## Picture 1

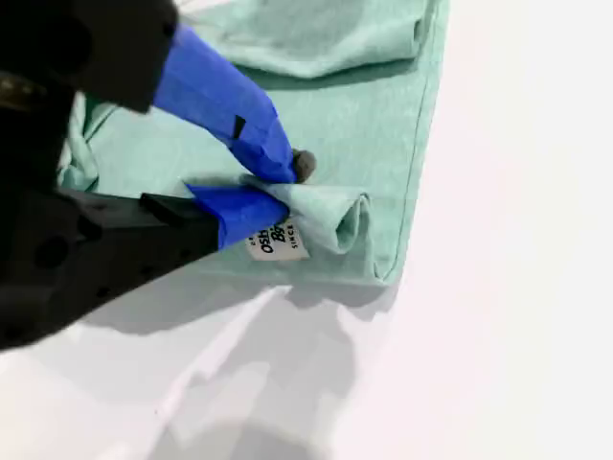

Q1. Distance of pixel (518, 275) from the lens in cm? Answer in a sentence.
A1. Seen from the camera, pixel (518, 275) lies at a depth of 13 cm.

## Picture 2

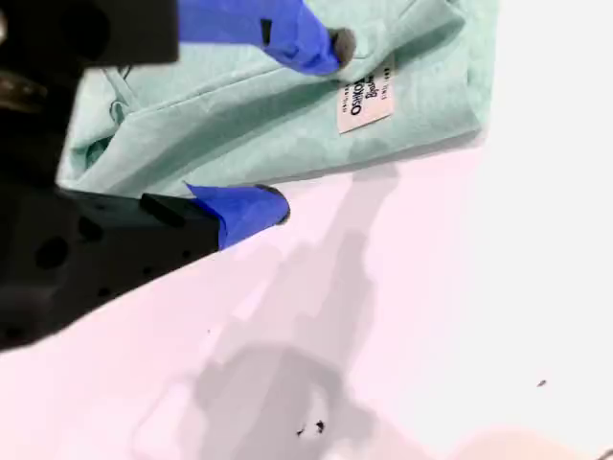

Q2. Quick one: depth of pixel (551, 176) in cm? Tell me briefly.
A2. The distance from the camera to pixel (551, 176) is 12 cm.

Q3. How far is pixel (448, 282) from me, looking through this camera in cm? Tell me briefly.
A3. From the lens, pixel (448, 282) is about 13 cm away.

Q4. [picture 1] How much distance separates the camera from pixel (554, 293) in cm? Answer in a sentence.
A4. The distance between the camera and pixel (554, 293) comes out to 12 cm.

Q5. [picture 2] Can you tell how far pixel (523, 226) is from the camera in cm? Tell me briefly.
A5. The camera is separated from pixel (523, 226) by 12 cm.

